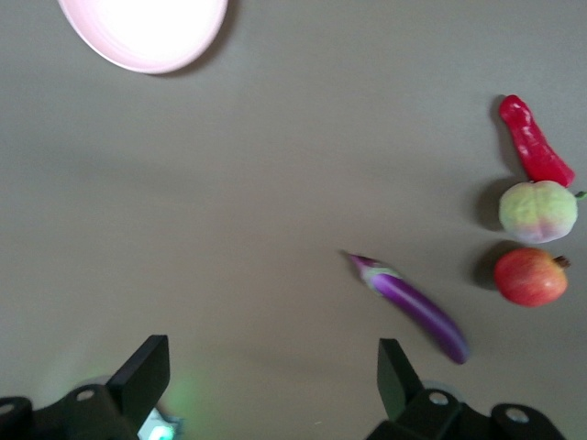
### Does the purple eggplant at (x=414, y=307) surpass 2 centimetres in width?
yep

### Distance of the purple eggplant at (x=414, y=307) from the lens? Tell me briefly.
In camera coordinates, the purple eggplant at (x=414, y=307) has a depth of 50.0 centimetres.

